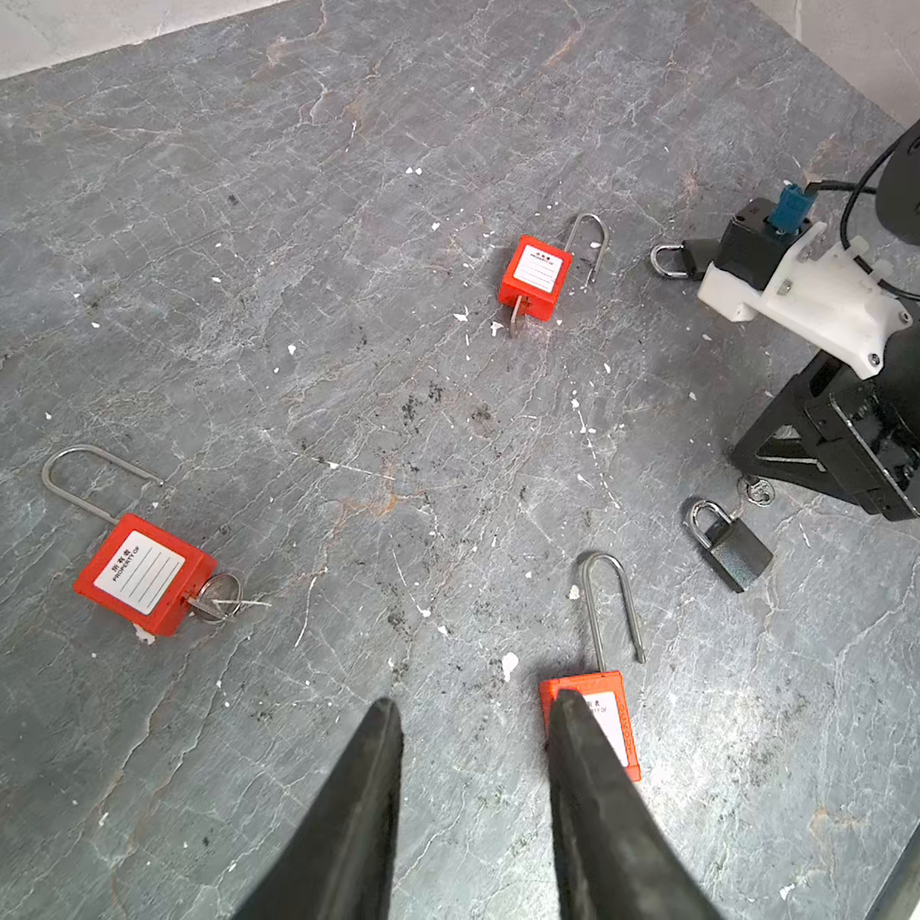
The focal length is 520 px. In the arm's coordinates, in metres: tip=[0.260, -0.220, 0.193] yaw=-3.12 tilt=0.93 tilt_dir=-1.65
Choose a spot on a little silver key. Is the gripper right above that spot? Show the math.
Little silver key: at (758, 489)
Going straight down, the gripper lands at: (422, 720)
Gap right in the picture: about 0.213 m
Gap up in the picture: about 0.121 m
Picture right, in the arm's axes = (cos(yaw), sin(yaw)) = (cos(-3.12), sin(-3.12)) = (-1.000, -0.022)
Picture up, in the arm's axes = (-sin(yaw), cos(yaw)) = (0.022, -1.000)
Move = gap right * picture right + gap up * picture up = 0.213 * (-1.000, -0.022) + 0.121 * (0.022, -1.000) = (-0.210, -0.126) m
Goal = tip + move = (0.260, -0.220) + (-0.210, -0.126) = (0.050, -0.346) m
Length of the move = sqrt((-0.210)^2 + (-0.126)^2) = 0.245 m
Lined up (within 0.02 m)? 0.245 >= 0.02, so no
